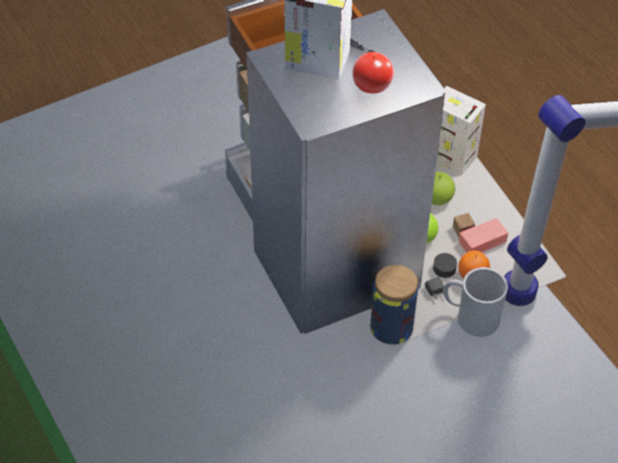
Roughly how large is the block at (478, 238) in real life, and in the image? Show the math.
Actual size ≈ 9.4 cm
Edge pixels: (461, 246), (504, 228)
Size in pixels = sqrt((504 - 461)^2 + (246 - 228)^2) = 47 px
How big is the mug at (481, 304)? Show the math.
Actual size ≈ 12.3 cm
Edge pixels: (468, 274), (494, 331)
Size in pixels = sqrt((494 - 468)^2 + (331 - 274)^2) = 63 px
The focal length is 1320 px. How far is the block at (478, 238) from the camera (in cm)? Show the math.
Distance = focal length * actual size / size in pixels = 1320 * 9.4 / 47 = 264.0 cm
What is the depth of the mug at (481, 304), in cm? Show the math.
Distance = focal length * actual size / size in pixels = 1320 * 12.3 / 63 = 257.7 cm
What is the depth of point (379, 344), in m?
2.511
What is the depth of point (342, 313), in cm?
252.9
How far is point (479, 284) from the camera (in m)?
2.523
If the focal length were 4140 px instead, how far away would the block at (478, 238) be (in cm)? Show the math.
Distance = focal length * actual size / size in pixels = 4140 * 9.4 / 47 = 828.0 cm
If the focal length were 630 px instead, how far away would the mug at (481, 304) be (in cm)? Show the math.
Distance = focal length * actual size / size in pixels = 630 * 12.3 / 63 = 123.0 cm
